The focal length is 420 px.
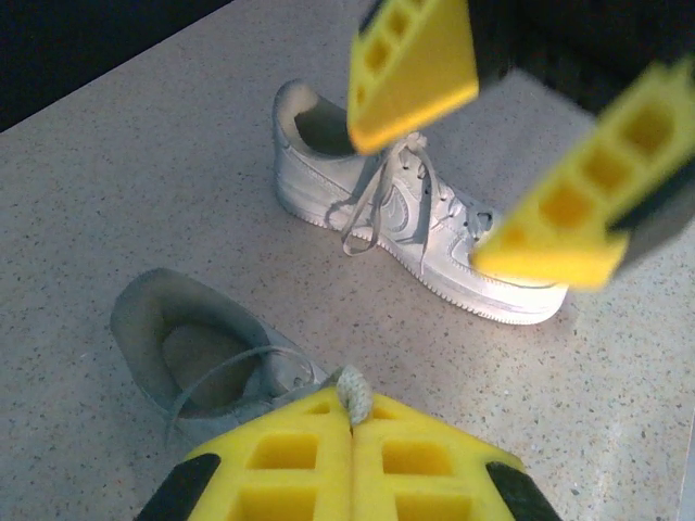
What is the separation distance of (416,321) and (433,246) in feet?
0.217

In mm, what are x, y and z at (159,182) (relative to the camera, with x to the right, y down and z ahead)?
(-192, -78, 428)

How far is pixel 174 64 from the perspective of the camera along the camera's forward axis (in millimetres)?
544

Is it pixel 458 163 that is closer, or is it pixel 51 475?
pixel 51 475

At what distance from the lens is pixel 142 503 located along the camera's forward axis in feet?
0.893

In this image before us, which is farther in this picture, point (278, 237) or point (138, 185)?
point (138, 185)

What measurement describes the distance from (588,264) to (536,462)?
0.821 feet

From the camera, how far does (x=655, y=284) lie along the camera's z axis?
1.257 ft

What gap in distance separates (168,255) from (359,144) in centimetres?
28.0

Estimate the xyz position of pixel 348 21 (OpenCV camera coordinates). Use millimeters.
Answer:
(1, -354, 623)

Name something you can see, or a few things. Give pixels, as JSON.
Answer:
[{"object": "white lace", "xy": [355, 389]}]

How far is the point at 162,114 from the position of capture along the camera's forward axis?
48.7cm

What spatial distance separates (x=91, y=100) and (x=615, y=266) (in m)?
0.571

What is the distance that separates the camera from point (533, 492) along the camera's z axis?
0.057m

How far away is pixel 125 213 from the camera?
1.328ft

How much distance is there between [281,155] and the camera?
0.358 m

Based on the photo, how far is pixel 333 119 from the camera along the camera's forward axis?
36.2cm

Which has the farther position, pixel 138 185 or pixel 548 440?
pixel 138 185
